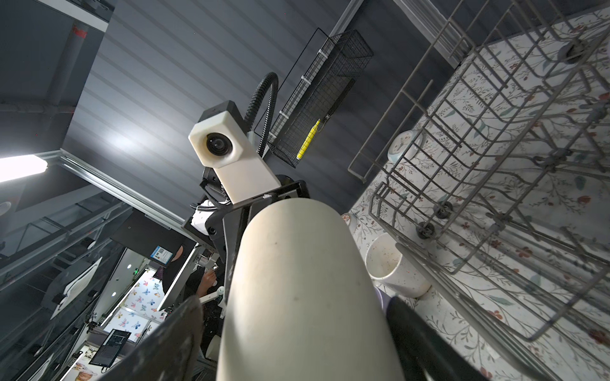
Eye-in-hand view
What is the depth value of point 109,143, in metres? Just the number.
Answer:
0.715
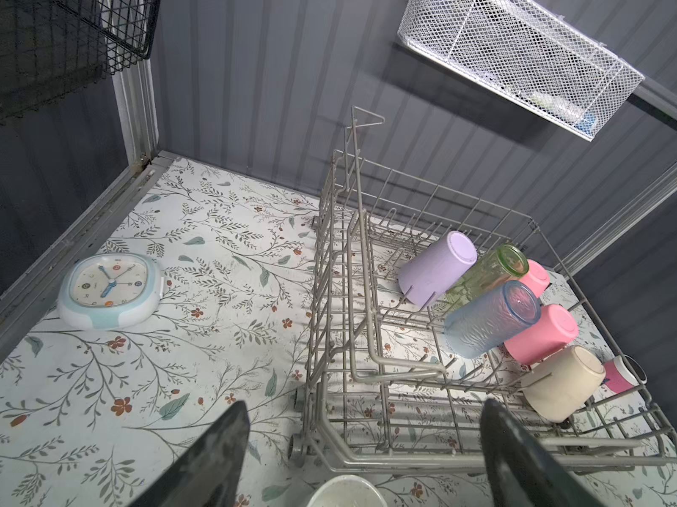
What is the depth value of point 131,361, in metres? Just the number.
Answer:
0.370
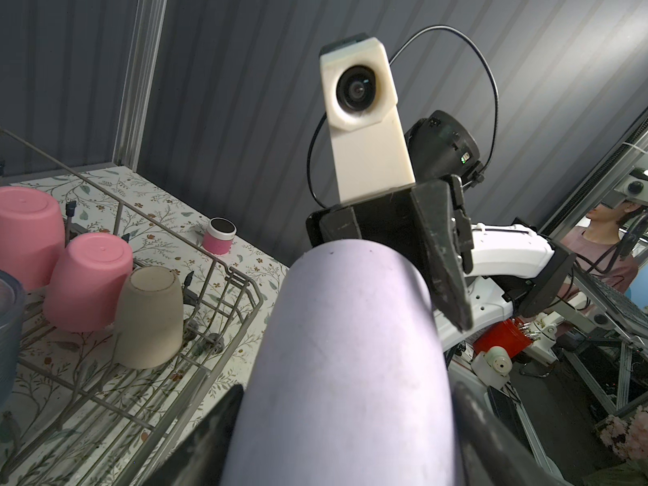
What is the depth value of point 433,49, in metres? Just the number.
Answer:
0.536
